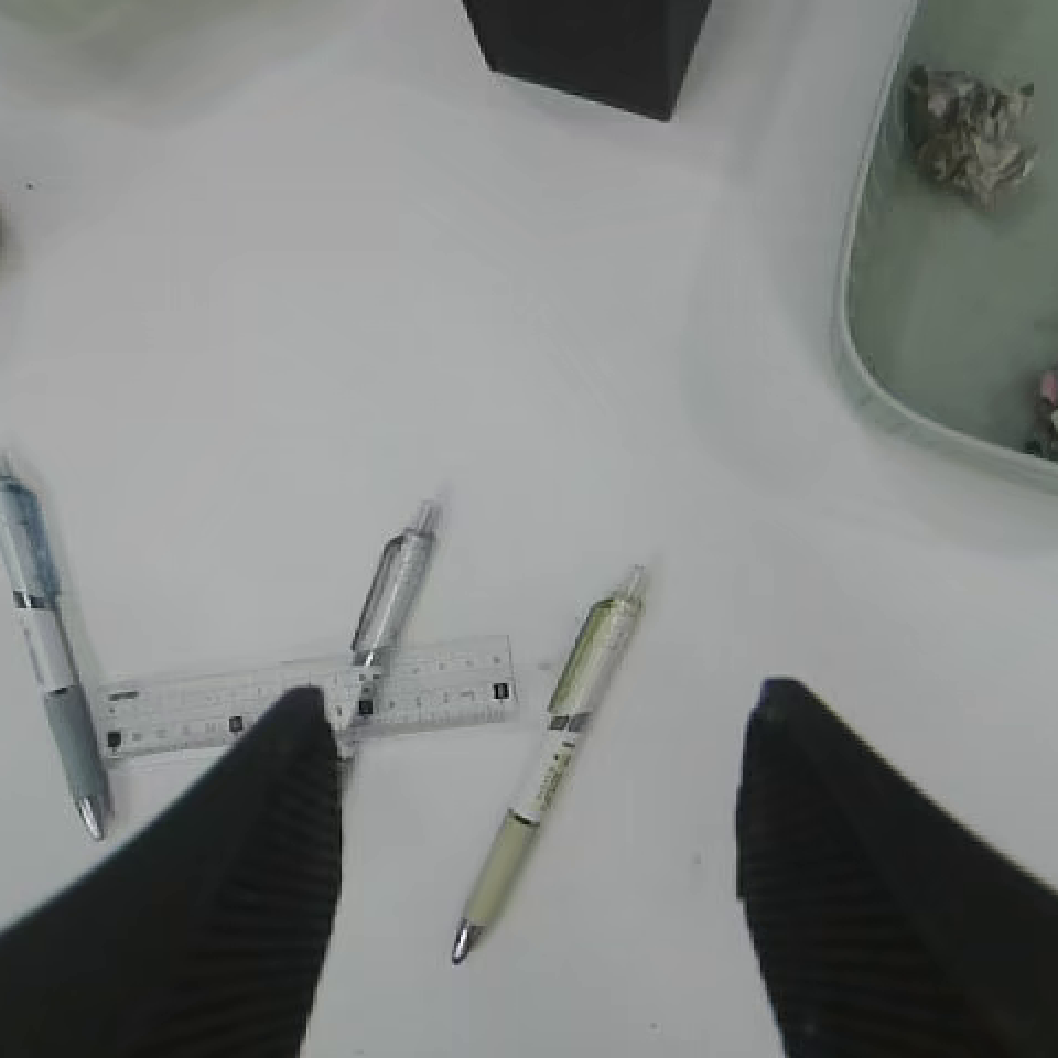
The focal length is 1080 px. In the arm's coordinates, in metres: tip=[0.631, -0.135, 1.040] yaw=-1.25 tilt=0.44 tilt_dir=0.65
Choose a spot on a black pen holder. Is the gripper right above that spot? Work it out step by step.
Black pen holder: at (620, 54)
Spot straight below the gripper: (629, 550)
Gap right in the picture ~ -0.001 m
Gap up in the picture ~ 0.164 m
Picture right, in the arm's axes = (cos(yaw), sin(yaw)) = (cos(-1.25), sin(-1.25)) = (0.315, -0.949)
Picture up, in the arm's axes = (-sin(yaw), cos(yaw)) = (0.949, 0.315)
Move = gap right * picture right + gap up * picture up = -0.001 * (0.315, -0.949) + 0.164 * (0.949, 0.315) = (0.155, 0.053) m
Goal = tip + move = (0.631, -0.135) + (0.155, 0.053) = (0.786, -0.082) m
Distance to move = sqrt(0.155**2 + 0.053**2) = 0.164 m
Lined up (within 0.02 m)? 0.164 >= 0.02, so no
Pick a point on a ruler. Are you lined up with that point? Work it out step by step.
Ruler: at (448, 684)
Spot straight below the gripper: (629, 550)
Gap right in the picture ~ -0.064 m
Gap up in the picture ~ -0.047 m
Picture right, in the arm's axes = (cos(yaw), sin(yaw)) = (cos(-1.25), sin(-1.25)) = (0.315, -0.949)
Picture up, in the arm's axes = (-sin(yaw), cos(yaw)) = (0.949, 0.315)
Move = gap right * picture right + gap up * picture up = -0.064 * (0.315, -0.949) + (-0.047) * (0.949, 0.315) = (-0.065, 0.046) m
Goal = tip + move = (0.631, -0.135) + (-0.065, 0.046) = (0.566, -0.089) m
Distance to move = sqrt((-0.065)**2 + 0.046**2) = 0.080 m
Lined up (within 0.02 m)? 0.080 >= 0.02, so no
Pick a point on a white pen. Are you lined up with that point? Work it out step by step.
White pen: at (607, 633)
Spot straight below the gripper: (629, 550)
Gap right in the picture ~ -0.007 m
Gap up in the picture ~ -0.027 m
Picture right, in the arm's axes = (cos(yaw), sin(yaw)) = (cos(-1.25), sin(-1.25)) = (0.315, -0.949)
Picture up, in the arm's axes = (-sin(yaw), cos(yaw)) = (0.949, 0.315)
Move = gap right * picture right + gap up * picture up = -0.007 * (0.315, -0.949) + (-0.027) * (0.949, 0.315) = (-0.028, -0.002) m
Goal = tip + move = (0.631, -0.135) + (-0.028, -0.002) = (0.603, -0.137) m
Distance to move = sqrt((-0.028)**2 + (-0.002)**2) = 0.028 m
Lined up (within 0.02 m)? 0.028 >= 0.02, so no
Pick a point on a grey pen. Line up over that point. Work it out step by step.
Grey pen: at (18, 523)
Spot straight below the gripper: (629, 550)
Gap right in the picture ~ -0.226 m
Gap up in the picture ~ 0.010 m
Picture right, in the arm's axes = (cos(yaw), sin(yaw)) = (cos(-1.25), sin(-1.25)) = (0.315, -0.949)
Picture up, in the arm's axes = (-sin(yaw), cos(yaw)) = (0.949, 0.315)
Move = gap right * picture right + gap up * picture up = -0.226 * (0.315, -0.949) + 0.010 * (0.949, 0.315) = (-0.062, 0.218) m
Goal = tip + move = (0.631, -0.135) + (-0.062, 0.218) = (0.569, 0.083) m
Distance to move = sqrt((-0.062)**2 + 0.218**2) = 0.227 m
Lined up before the move (within 0.02 m)? 0.227 >= 0.02, so no
